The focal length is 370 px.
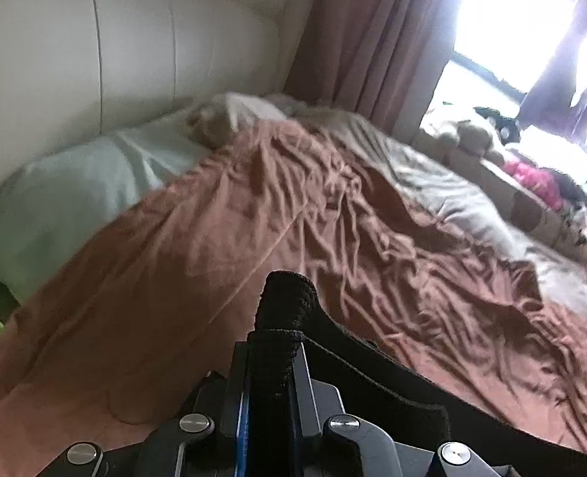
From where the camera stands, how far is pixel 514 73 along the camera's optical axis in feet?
5.373

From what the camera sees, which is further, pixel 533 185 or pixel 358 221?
pixel 533 185

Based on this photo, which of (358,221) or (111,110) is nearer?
(111,110)

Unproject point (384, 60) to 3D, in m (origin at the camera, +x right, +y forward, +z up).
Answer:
(0.353, 1.236, 0.671)

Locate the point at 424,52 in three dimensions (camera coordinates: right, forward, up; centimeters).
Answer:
(53.4, 125.6, 74.1)

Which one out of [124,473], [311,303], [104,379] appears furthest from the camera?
[104,379]

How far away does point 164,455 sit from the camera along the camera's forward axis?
0.063 metres

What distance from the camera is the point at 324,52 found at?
4.115 ft

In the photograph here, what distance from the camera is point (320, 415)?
0.084m

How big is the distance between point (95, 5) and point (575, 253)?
2.037 m

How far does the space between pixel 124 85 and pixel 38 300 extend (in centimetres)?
34.9

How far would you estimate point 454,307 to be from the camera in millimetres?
606

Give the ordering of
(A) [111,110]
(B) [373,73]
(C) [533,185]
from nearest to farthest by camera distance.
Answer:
1. (A) [111,110]
2. (B) [373,73]
3. (C) [533,185]

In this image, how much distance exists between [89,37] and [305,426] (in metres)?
0.495

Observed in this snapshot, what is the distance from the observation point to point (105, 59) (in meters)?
0.409

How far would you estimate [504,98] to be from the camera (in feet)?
5.836

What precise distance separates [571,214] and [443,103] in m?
0.861

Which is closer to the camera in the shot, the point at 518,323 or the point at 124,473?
the point at 124,473

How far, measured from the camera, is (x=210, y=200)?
39.9cm

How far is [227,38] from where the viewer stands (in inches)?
30.27

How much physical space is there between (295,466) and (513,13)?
2237mm

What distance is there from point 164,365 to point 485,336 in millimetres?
549

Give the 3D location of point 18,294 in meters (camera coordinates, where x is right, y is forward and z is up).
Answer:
(-0.283, 0.297, -0.055)
